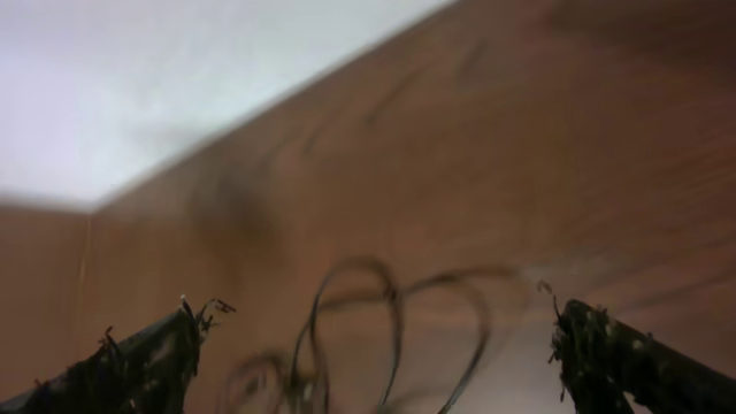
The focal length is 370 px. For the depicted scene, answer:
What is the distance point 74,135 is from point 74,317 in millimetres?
538

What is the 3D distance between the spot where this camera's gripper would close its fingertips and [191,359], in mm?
47

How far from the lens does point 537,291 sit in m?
0.323

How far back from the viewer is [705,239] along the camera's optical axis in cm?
26.4

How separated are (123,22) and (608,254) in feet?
1.734

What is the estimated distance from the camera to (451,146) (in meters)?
0.394

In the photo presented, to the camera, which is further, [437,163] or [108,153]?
[108,153]

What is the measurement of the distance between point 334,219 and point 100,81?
36.7 centimetres

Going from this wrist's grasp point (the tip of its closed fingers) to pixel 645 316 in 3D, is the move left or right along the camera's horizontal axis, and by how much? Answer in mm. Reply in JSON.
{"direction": "right", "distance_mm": 211}

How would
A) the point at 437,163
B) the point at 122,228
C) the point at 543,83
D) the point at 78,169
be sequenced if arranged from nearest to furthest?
the point at 543,83 < the point at 437,163 < the point at 78,169 < the point at 122,228

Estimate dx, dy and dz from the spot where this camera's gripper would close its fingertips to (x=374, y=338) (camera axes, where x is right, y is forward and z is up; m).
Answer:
(0.011, 0.319, -0.113)

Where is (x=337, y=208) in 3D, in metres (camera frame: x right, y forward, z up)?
(-0.034, 0.475, -0.005)

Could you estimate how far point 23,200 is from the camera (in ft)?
2.893

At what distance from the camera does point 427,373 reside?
37.2 centimetres

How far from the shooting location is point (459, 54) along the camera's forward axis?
404mm

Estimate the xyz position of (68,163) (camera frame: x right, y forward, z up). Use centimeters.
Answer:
(-58.7, 73.3, 8.2)

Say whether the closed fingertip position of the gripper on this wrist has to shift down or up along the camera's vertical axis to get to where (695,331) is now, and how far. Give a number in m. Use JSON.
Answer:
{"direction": "down", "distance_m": 0.054}

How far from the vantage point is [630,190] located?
0.966 ft

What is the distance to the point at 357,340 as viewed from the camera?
0.427m

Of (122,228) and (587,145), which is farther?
(122,228)

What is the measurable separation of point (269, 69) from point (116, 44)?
7.00 inches

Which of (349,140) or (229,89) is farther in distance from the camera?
(229,89)

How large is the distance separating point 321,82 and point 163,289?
0.494 metres

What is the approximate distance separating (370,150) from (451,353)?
0.244 m

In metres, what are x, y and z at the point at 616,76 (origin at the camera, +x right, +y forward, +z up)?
(0.213, 0.312, 0.109)

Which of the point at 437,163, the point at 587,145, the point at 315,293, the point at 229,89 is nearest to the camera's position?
the point at 587,145

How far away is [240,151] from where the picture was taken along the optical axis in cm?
61.8
